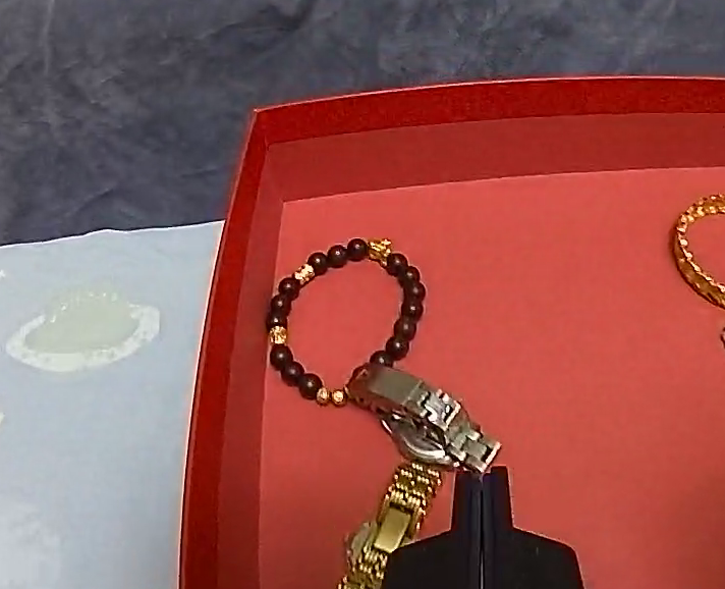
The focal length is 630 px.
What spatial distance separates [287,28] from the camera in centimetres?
64.0

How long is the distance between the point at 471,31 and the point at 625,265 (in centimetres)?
46.6

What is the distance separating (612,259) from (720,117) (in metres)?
0.086

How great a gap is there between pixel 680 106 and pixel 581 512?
0.171m

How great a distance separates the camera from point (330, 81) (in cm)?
66.9

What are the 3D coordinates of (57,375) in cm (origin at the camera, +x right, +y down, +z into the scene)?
(-12.4, 3.0, 23.3)

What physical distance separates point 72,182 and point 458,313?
2.401 feet

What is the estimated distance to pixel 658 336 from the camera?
0.202 metres

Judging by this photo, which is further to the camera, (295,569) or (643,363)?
(643,363)

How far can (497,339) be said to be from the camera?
0.212 metres

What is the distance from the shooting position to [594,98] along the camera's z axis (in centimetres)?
23.2

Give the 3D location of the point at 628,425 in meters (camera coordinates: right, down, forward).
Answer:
(0.083, 0.041, 0.183)

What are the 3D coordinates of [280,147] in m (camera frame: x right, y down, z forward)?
(-0.034, -0.059, 0.251)

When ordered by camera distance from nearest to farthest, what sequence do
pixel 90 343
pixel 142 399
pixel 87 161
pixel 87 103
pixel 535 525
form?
pixel 535 525 < pixel 142 399 < pixel 90 343 < pixel 87 103 < pixel 87 161

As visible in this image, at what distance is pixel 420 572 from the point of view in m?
0.090

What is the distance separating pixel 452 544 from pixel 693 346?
5.68 inches

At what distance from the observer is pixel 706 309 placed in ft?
0.675

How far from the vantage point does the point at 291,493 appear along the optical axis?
18.6 centimetres

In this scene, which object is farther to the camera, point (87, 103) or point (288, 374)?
point (87, 103)

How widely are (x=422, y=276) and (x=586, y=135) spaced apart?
0.092 meters

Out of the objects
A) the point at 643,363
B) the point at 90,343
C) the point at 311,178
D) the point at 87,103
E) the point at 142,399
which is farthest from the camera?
the point at 87,103

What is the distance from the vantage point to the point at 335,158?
256mm

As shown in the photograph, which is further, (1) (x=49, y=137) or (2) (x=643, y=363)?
(1) (x=49, y=137)
